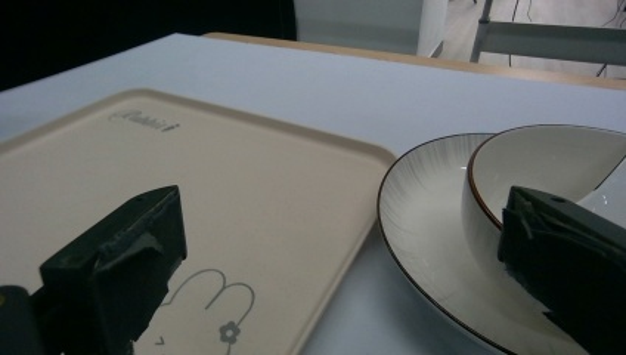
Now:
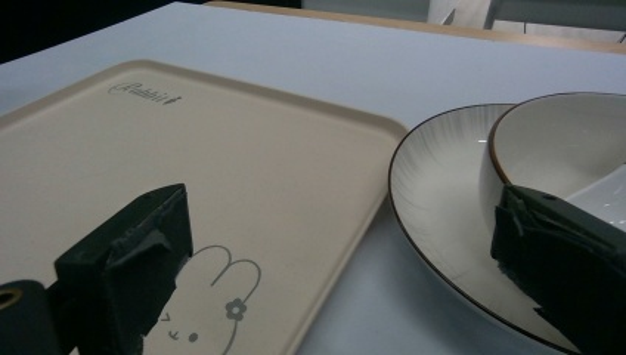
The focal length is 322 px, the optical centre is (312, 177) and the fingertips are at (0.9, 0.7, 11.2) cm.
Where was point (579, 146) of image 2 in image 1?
[554, 173]
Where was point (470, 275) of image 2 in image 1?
[456, 298]
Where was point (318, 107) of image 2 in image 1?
[311, 135]
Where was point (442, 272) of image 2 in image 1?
[429, 294]
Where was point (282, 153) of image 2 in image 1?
[276, 179]
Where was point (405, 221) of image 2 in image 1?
[393, 244]
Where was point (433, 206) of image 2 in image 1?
[420, 230]
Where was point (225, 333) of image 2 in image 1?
out of view
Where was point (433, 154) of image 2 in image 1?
[420, 180]
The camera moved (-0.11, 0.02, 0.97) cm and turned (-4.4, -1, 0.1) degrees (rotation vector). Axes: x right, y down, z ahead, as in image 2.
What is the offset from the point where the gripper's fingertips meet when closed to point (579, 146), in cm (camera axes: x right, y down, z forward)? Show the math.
Same point in image 1: (554, 173)
Lens distortion: small
Corrected for the turn = (554, 173) rotated by (4.4, 1, -0.1) degrees = (564, 148)
Parallax in x = 564 - 579 = -15 px
Pixels from centre = 564 - 312 = 252 px
Depth = (focal length · move right - pixels from centre · move ahead) / parallax = (322 · (-0.11) - 252 · 0.97) / (-15) = (-35.42 - 244.44) / (-15) = -279.86 / (-15) = 18.7 cm
Right of the camera ≈ 15.7 cm
Down from the camera ≈ -1.8 cm
From the fingertips = (right, down, depth) - fingertips = (15.7, -1.8, 18.7) - (0.9, 0.7, 11.2) = (14.8, -2.5, 7.5) cm
Is that point where the fingertips would close? no
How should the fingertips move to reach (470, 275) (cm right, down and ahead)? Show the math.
Same point in image 1: (456, 298)
Lens distortion: small
Corrected for the turn = (456, 298) rotated by (4.4, 1, -0.1) degrees = (459, 271)
Parallax in x = 459 - 470 = -11 px
Pixels from centre = 459 - 312 = 147 px
Depth = (focal length · move right - pixels from centre · move ahead) / parallax = (322 · (-0.11) - 147 · 0.97) / (-11) = (-35.42 - 142.59) / (-11) = -178.01 / (-11) = 16.2 cm
Right of the camera = (x - centre x) · depth / focal length = (470 - 312) · 16.2 / 322 = 7.9 cm
Down from the camera = (y - centre y) · depth / focal length = (275 - 177) · 16.2 / 322 = 4.9 cm
From the fingertips = (right, down, depth) - fingertips = (7.9, 4.9, 16.2) - (0.9, 0.7, 11.2) = (7.0, 4.2, 5.0) cm
Is that point where the fingertips would close? no
